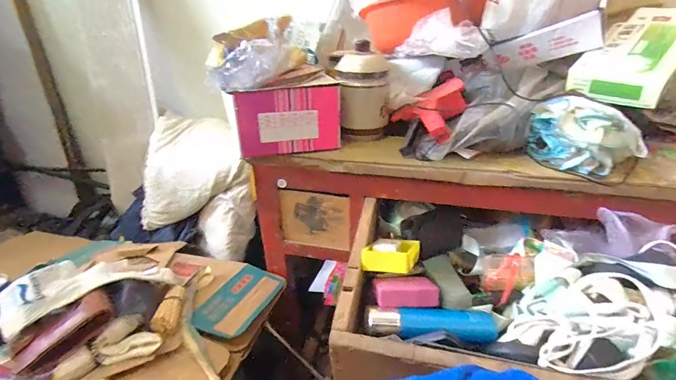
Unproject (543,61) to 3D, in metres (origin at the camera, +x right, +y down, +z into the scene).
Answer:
(0.329, -0.206, 0.544)

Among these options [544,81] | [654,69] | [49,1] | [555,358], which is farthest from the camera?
[49,1]

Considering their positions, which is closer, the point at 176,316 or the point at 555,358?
the point at 555,358

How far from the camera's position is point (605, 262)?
41.5cm

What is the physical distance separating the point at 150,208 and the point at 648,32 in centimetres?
104.5

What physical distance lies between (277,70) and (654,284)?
57.4 centimetres

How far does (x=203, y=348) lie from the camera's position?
0.494m

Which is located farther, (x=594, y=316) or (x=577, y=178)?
(x=577, y=178)

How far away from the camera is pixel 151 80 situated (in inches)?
38.37

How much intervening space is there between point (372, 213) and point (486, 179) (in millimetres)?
173

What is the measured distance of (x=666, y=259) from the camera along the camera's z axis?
0.410m

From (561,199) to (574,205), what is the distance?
0.059ft

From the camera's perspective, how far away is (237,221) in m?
0.843

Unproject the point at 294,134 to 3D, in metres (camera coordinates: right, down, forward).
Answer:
(-0.068, -0.087, 0.532)

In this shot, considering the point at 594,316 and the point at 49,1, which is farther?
the point at 49,1

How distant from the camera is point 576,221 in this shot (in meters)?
0.547

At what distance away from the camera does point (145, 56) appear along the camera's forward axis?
94.6 cm

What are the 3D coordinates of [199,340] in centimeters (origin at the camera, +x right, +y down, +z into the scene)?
(-20.6, 22.4, 50.5)

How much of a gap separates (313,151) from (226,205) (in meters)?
0.397

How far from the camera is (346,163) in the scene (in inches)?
20.62

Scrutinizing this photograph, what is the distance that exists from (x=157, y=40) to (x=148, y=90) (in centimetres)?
14.9

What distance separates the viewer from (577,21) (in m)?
0.491

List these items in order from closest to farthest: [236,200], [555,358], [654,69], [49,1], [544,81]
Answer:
[555,358] < [654,69] < [544,81] < [236,200] < [49,1]
